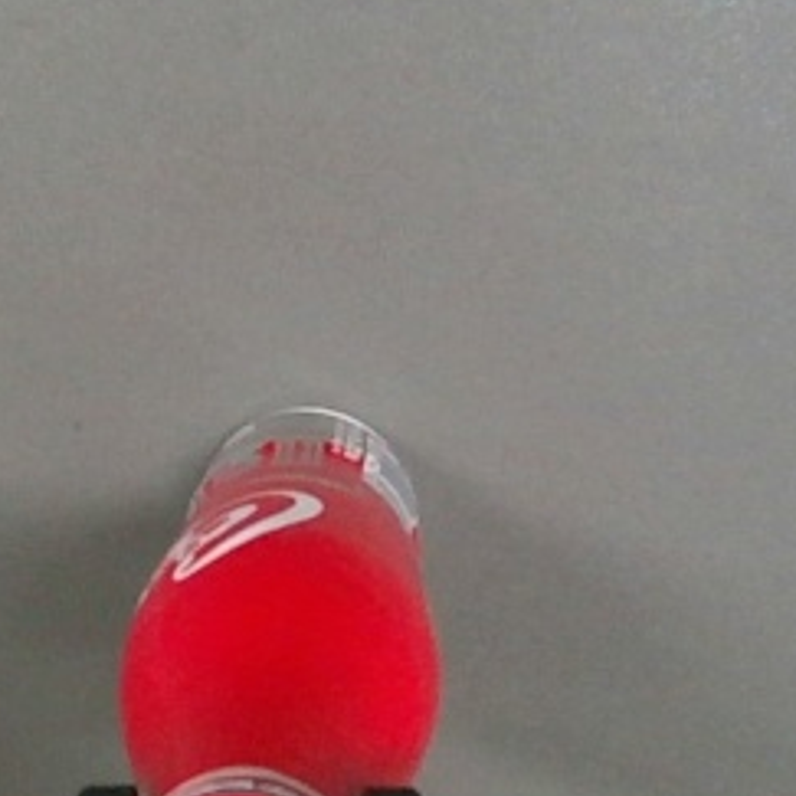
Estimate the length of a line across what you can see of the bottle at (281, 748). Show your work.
Real size ≈ 4.3 cm
Edges: (126, 743), (420, 754)
Size in pixels = √((420 - 126)² + (754 - 743)²) = 294 px
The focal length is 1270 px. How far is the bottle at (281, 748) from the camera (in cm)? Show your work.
Distance from the camera = focal length · real size / size in pixels = 1270 · 4.3 / 294 = 18.6 cm
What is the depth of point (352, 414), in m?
0.303
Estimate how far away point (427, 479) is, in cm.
30.6
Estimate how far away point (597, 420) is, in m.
0.301
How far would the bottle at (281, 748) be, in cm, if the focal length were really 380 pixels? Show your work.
Distance from the camera = focal length · real size / size in pixels = 380 · 4.3 / 294 = 5.6 cm
